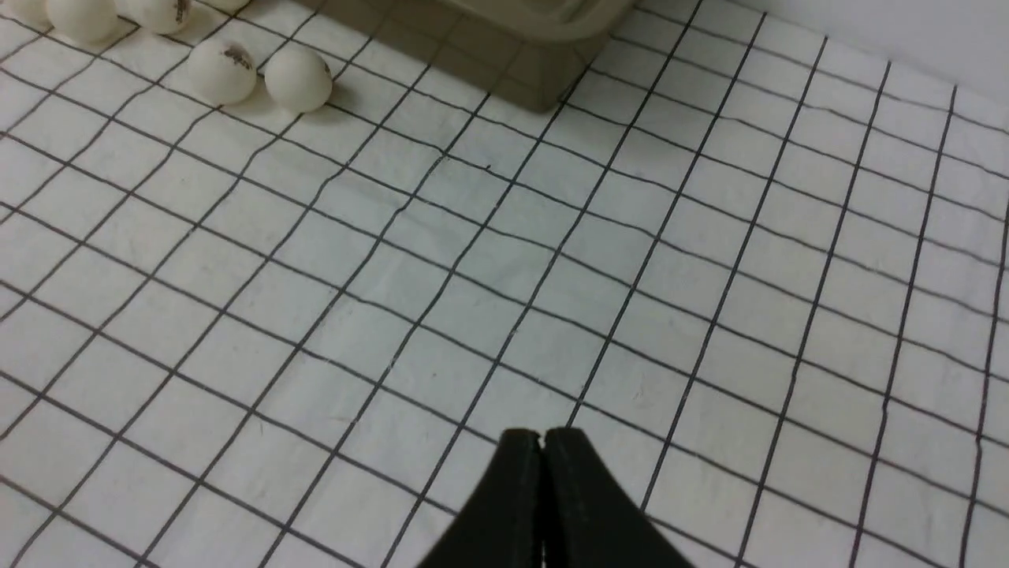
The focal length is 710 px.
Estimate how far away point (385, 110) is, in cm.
48.2
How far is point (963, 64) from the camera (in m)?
0.51
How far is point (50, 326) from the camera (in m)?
0.38
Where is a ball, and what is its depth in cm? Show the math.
Pixel: (299, 80)
Edges: (276, 101), (320, 57)
Size in the image = sqrt((320 - 276)^2 + (101 - 57)^2) = 62 px
Real size: about 3.9 cm
Depth = focal length * real size / size in the image = 710 * 3.9 / 62 = 44.7 cm
